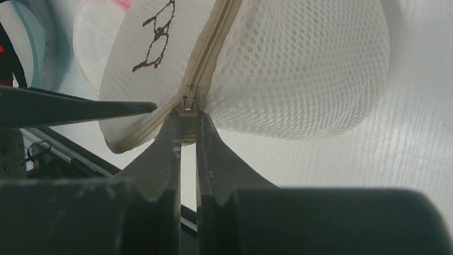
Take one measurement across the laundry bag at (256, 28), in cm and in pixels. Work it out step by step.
Physical size ≈ 19.2 cm
Edges: (116, 38), (384, 20)
Apparent size = √((384 − 116)² + (38 − 20)²) = 269 px
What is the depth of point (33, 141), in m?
0.682
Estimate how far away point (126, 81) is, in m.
0.226
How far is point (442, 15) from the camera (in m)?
0.228
